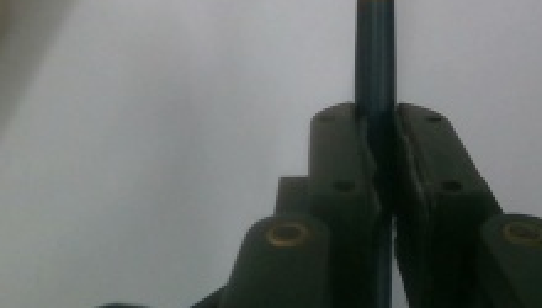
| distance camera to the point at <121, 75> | 16.0 centimetres |
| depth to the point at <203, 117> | 15.9 centimetres |
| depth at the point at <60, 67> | 16.0 centimetres |
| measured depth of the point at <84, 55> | 16.1 centimetres |
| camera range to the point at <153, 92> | 16.0 centimetres |
